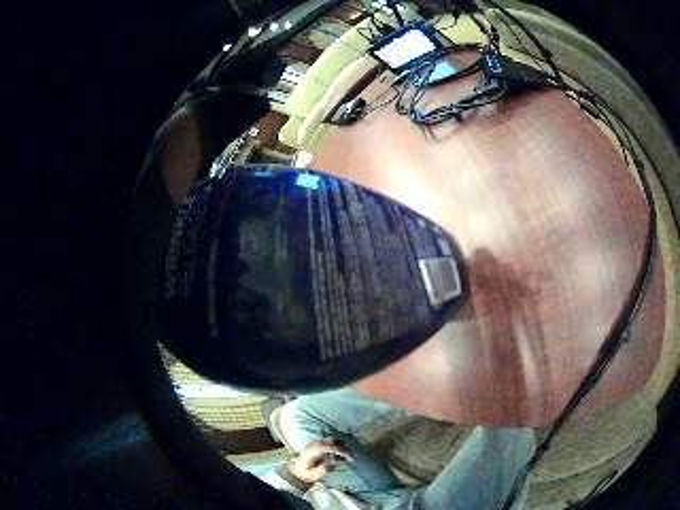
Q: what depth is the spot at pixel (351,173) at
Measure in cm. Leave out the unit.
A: 34.0
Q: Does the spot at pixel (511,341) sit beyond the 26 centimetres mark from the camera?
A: No
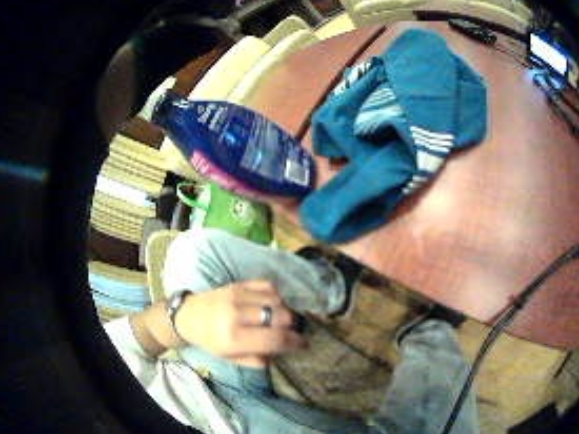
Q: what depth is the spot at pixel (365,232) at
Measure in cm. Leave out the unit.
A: 26.9
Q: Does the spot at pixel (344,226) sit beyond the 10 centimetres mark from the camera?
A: Yes
